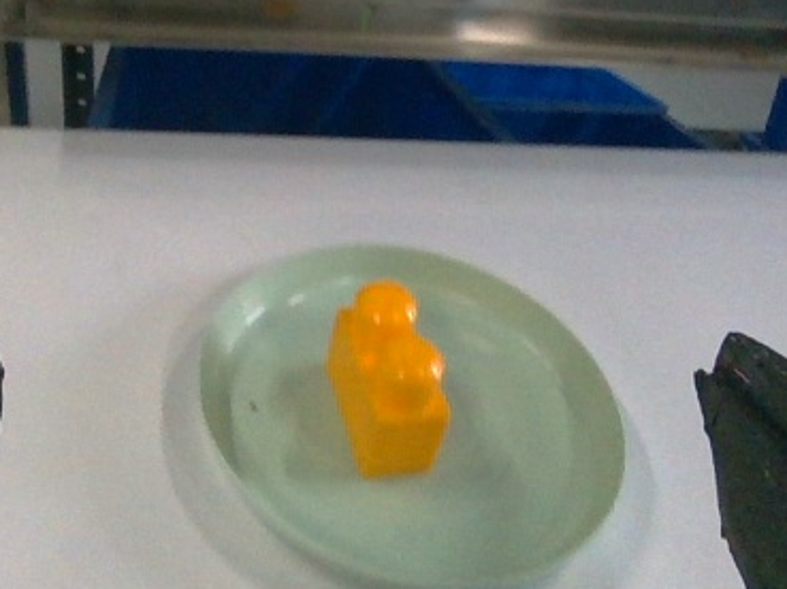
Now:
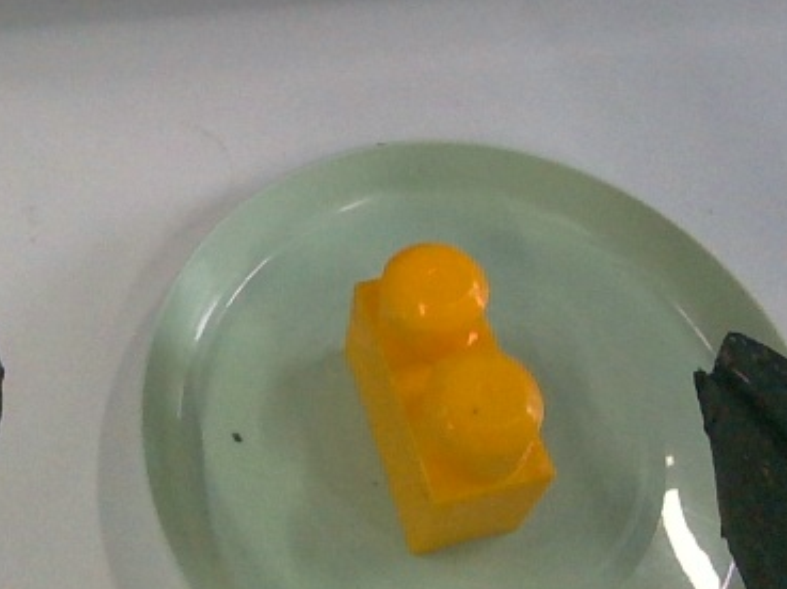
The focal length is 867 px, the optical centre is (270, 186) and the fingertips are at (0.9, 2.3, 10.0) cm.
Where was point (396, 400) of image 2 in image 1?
[357, 372]
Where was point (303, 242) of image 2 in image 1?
[302, 299]
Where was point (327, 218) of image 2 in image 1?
[317, 287]
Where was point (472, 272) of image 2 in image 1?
[408, 298]
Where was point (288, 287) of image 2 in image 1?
[291, 326]
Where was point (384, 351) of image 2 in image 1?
[353, 343]
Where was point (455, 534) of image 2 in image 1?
[389, 461]
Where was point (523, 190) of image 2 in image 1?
[446, 283]
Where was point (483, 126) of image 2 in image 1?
[425, 247]
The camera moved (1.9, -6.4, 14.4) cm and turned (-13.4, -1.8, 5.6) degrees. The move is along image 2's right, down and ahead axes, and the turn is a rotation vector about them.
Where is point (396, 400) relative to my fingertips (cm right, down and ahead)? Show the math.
In image 1: (357, 372)
Lens distortion: small
With the camera's turn undone = (357, 372) rotated by (13.4, 1.8, -5.6) degrees = (390, 157)
Parallax in y = 157 - 400 = -243 px
Pixels from centre = 157 - 186 = -29 px
Depth = (focal length * move down - pixels from centre * move ahead) / parallax = (867 * (-6.4) - (-29) * 14.4) / (-243) = (-5548.8 - (-417.6)) / (-243) = -5131.2 / (-243) = 21.1 cm
Right of the camera = (x - centre x) * depth / focal length = (396 - 270) * 21.1 / 867 = 3.1 cm
Down from the camera = (y - centre y) * depth / focal length = (400 - 186) * 21.1 / 867 = 5.2 cm
Offset = (right, down, depth) - fingertips = (3.1, 5.2, 21.1) - (0.9, 2.3, 10.0) = (2.2, 2.9, 11.1) cm
Between the fingers? no
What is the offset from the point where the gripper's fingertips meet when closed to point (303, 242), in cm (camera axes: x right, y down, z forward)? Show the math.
In image 1: (302, 299)
Lens distortion: small
With the camera's turn undone = (302, 299) rotated by (13.4, 1.8, -5.6) degrees = (330, 91)
Parallax in y = 91 - 242 = -151 px
Pixels from centre = 91 - 186 = -95 px
Depth = (focal length * move down - pixels from centre * move ahead) / parallax = (867 * (-6.4) - (-95) * 14.4) / (-151) = (-5548.8 - (-1368)) / (-151) = -4180.8 / (-151) = 27.7 cm
Right of the camera = (x - centre x) * depth / focal length = (303 - 270) * 27.7 / 867 = 1.1 cm
Down from the camera = (y - centre y) * depth / focal length = (242 - 186) * 27.7 / 867 = 1.8 cm
Offset = (right, down, depth) - fingertips = (1.1, 1.8, 27.7) - (0.9, 2.3, 10.0) = (0.2, -0.5, 17.7) cm
Between the fingers? no
